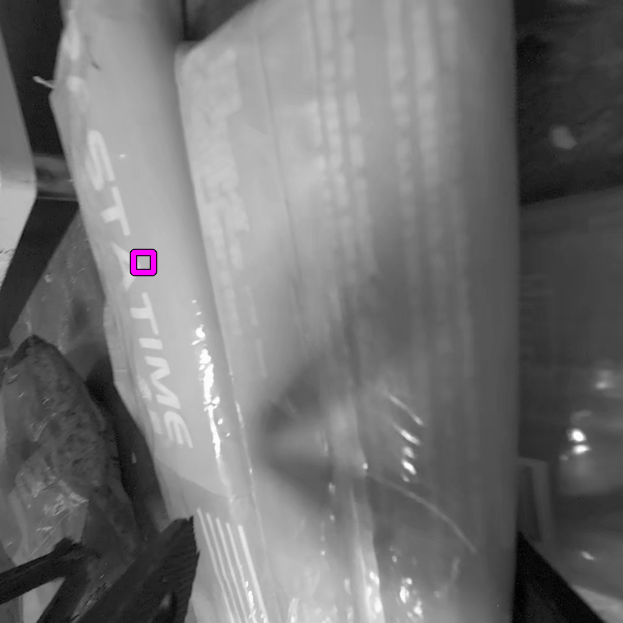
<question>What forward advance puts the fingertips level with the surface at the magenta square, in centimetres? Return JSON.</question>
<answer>{"result_cm": 5.4}</answer>
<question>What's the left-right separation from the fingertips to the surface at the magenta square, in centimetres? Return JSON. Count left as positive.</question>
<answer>{"left_cm": 5.8}</answer>
